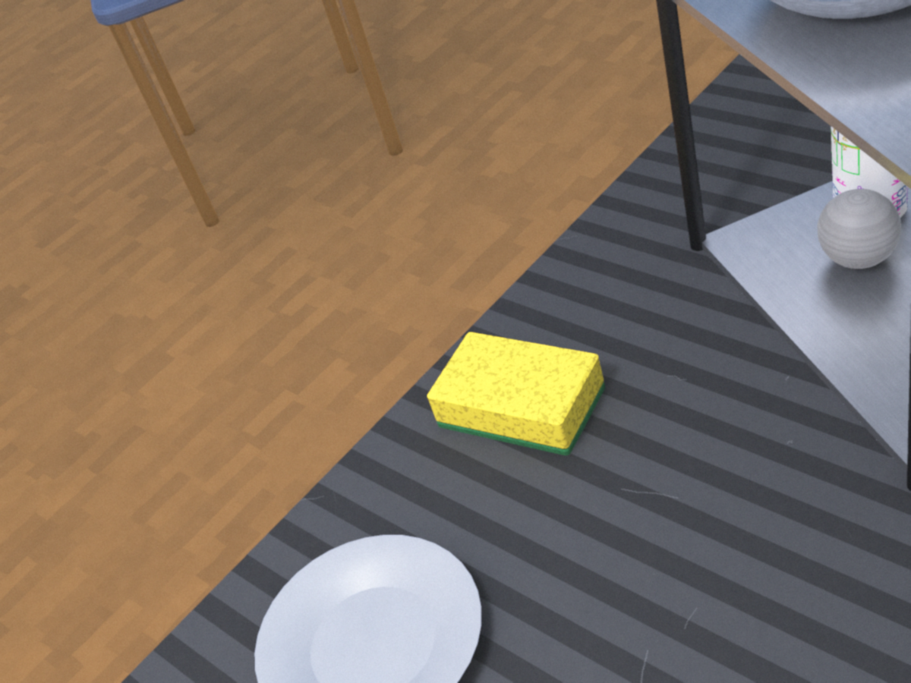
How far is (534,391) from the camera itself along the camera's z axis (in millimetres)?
797

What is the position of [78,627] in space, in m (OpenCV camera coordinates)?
(-0.513, 0.390, 1.585)

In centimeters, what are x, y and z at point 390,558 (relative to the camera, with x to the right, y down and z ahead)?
(-4.2, 13.9, 75.0)

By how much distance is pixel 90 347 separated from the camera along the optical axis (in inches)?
80.47

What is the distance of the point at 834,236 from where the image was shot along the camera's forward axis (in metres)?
0.816

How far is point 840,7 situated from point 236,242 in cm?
164.7

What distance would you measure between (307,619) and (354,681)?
2.25 inches

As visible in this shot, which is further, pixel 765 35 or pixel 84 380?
pixel 84 380

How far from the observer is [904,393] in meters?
0.751

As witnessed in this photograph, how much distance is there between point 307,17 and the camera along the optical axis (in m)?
2.801

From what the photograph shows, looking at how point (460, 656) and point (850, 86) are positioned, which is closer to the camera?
point (850, 86)

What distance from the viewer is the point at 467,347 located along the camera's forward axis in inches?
33.28

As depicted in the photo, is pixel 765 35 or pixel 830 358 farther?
pixel 830 358

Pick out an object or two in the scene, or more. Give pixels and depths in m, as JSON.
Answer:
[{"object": "sponge", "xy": [518, 392], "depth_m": 0.800}]

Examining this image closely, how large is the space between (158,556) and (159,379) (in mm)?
381

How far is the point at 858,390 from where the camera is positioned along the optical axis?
2.500 feet

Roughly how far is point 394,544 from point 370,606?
0.043 meters

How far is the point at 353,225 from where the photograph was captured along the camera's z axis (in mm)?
2122
